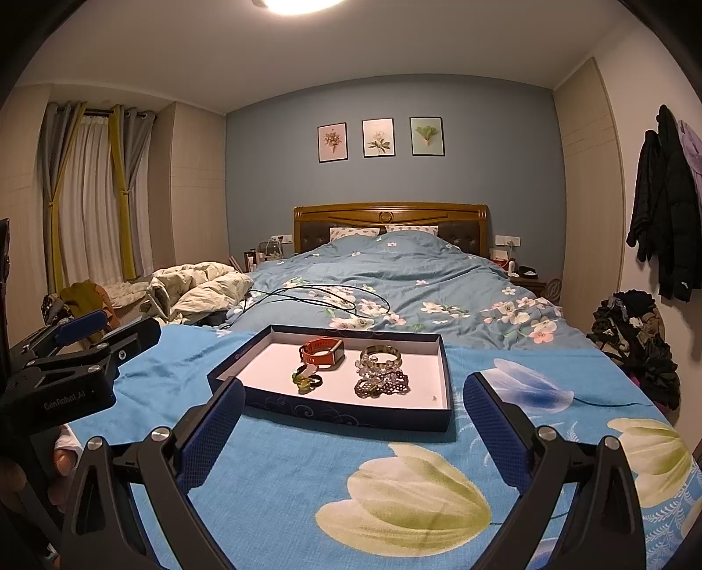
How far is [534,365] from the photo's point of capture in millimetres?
345

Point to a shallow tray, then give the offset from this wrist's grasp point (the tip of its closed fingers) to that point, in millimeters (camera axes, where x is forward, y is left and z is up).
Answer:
(347, 415), offset (137, 6, -80)

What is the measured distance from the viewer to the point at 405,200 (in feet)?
7.497

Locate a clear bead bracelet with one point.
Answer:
(377, 366)

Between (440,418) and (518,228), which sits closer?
(440,418)

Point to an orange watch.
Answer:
[323,351]

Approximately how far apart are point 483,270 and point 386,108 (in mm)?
1877

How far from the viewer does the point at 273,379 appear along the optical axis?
14.16 inches

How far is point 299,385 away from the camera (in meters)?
0.331

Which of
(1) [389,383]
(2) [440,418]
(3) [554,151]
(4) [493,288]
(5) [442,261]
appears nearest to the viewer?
(2) [440,418]

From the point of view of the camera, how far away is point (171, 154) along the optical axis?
73.09 inches

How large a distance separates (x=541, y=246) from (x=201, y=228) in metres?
3.410

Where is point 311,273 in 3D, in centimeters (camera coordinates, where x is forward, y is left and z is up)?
(115.6, 17.8, 13.3)

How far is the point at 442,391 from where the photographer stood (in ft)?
1.038

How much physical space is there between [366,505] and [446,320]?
2.402 ft

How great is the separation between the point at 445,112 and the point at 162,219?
113.86 inches

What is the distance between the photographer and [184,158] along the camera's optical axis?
2.031 m

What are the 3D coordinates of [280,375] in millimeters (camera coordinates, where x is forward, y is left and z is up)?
(369, 104, -102)

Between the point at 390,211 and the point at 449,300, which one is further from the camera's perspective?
the point at 390,211

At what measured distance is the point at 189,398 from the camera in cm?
30.2
